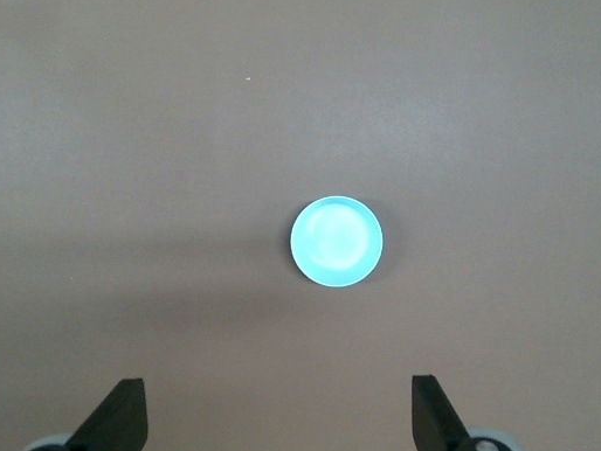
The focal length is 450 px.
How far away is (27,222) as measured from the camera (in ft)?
2.14

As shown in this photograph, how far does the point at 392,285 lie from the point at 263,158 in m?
0.25

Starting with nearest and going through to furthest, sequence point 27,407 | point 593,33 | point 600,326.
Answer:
1. point 593,33
2. point 600,326
3. point 27,407

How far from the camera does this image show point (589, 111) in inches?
23.48

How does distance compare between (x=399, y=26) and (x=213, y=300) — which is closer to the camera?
(x=399, y=26)

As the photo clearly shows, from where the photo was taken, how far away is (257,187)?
631mm

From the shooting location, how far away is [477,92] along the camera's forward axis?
601 millimetres

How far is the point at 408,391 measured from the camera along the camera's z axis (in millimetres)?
655

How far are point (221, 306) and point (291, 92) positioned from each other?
316mm

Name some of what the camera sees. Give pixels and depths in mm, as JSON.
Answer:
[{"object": "blue bowl", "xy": [336, 241], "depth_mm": 627}]

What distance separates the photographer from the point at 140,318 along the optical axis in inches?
26.02

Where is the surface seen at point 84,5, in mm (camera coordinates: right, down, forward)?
(-293, -300, 612)

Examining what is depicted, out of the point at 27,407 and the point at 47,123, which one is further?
the point at 27,407

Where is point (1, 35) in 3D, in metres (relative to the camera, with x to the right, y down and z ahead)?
(-0.411, -0.262, 0.622)

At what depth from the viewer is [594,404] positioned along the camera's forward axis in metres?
0.65

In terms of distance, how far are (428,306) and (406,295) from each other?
3.6cm

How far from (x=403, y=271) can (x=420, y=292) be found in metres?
0.04

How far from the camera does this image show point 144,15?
24.02 inches
